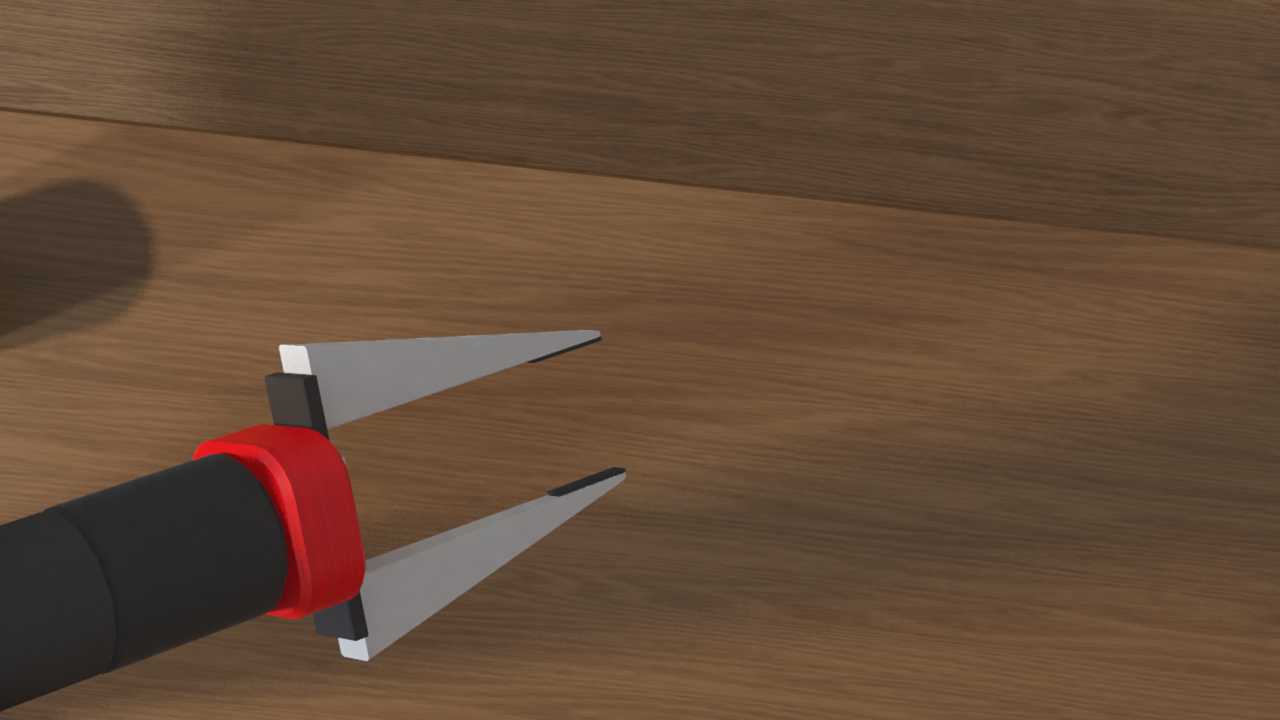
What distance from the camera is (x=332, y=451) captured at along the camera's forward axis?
3.009 ft

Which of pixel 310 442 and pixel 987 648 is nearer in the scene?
pixel 310 442

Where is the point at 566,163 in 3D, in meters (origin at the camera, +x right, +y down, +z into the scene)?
(-0.053, -0.140, 2.097)

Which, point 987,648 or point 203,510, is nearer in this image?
point 203,510

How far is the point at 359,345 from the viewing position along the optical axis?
3.102ft

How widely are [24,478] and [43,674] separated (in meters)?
0.530

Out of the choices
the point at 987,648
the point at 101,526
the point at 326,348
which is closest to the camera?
the point at 101,526

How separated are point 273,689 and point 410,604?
431 millimetres

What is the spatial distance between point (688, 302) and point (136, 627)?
54.3 cm

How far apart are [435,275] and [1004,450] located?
280mm

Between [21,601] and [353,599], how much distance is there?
4.96 inches

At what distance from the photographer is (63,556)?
865 mm

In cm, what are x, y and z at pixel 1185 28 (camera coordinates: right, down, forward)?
(39.0, -23.7, 209.9)

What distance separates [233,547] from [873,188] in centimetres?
125.0

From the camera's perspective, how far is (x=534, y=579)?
1377 mm

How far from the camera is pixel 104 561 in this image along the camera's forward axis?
2.856 feet

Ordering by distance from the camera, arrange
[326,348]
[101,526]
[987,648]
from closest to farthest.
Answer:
1. [101,526]
2. [326,348]
3. [987,648]

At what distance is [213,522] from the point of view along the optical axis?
0.893 metres

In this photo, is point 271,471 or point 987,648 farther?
point 987,648

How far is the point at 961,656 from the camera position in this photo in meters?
1.376

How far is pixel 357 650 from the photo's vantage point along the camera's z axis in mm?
955

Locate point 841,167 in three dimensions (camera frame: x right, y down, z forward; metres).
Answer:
(0.144, -0.138, 2.097)

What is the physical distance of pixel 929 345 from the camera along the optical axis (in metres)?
1.379
